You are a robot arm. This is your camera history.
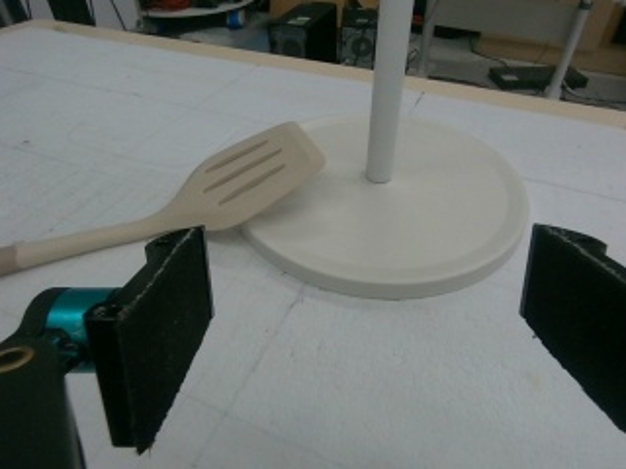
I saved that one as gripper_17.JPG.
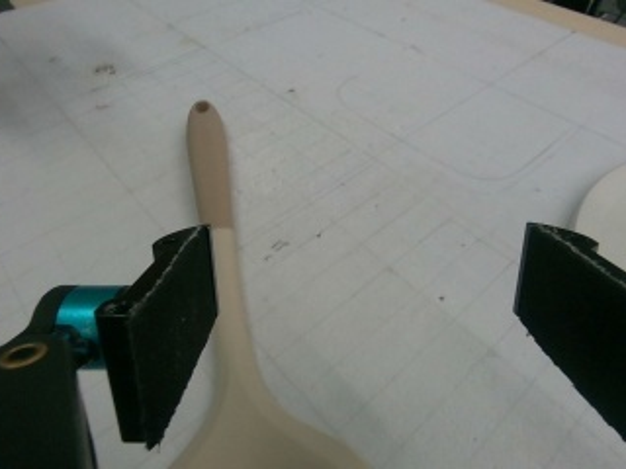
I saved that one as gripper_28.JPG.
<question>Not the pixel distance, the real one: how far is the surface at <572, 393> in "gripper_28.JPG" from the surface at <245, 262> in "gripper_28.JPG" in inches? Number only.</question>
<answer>6</answer>
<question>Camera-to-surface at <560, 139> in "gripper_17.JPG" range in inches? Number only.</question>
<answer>15</answer>
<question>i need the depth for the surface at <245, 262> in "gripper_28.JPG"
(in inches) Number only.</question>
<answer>8</answer>
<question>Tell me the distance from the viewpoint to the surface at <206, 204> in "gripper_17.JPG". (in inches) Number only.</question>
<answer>11</answer>
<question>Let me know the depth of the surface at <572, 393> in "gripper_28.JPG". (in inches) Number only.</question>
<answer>6</answer>
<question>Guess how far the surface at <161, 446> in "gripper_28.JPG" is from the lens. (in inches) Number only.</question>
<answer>6</answer>
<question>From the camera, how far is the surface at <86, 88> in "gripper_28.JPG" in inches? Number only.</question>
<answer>13</answer>
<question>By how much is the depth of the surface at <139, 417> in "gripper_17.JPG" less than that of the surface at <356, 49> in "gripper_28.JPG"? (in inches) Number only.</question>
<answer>11</answer>
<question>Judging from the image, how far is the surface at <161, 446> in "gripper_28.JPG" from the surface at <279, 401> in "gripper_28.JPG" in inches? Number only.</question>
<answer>2</answer>
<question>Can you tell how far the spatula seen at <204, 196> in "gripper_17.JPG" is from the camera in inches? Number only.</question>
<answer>11</answer>
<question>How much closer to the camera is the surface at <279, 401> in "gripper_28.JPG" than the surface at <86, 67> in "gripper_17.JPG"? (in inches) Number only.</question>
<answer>13</answer>
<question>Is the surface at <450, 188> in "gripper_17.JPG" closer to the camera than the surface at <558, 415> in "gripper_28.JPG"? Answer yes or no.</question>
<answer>no</answer>
